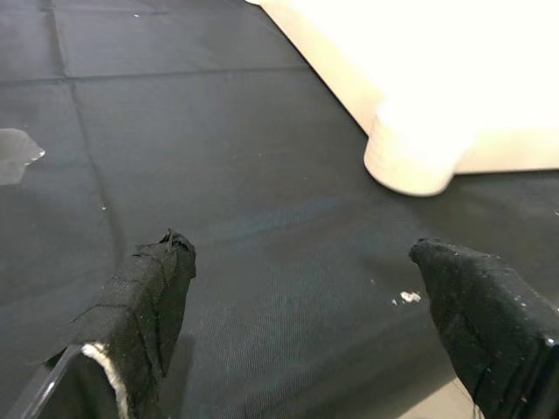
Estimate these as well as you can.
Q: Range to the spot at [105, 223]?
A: 179 mm.
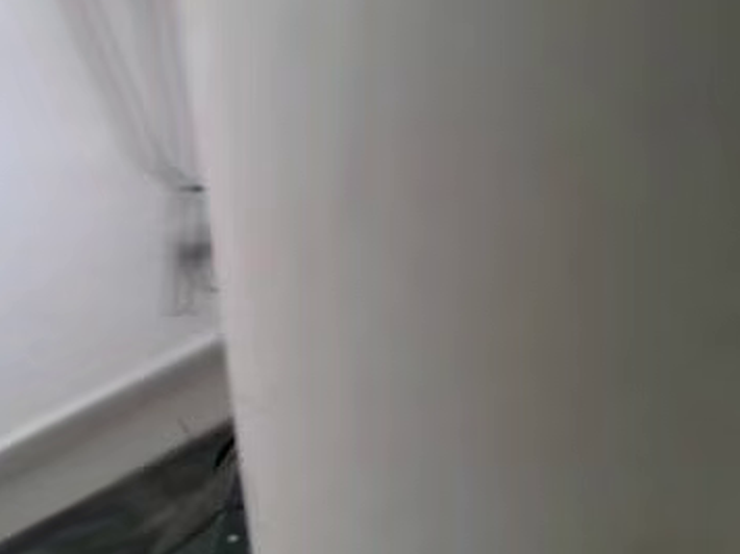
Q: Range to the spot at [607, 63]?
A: 42 mm.
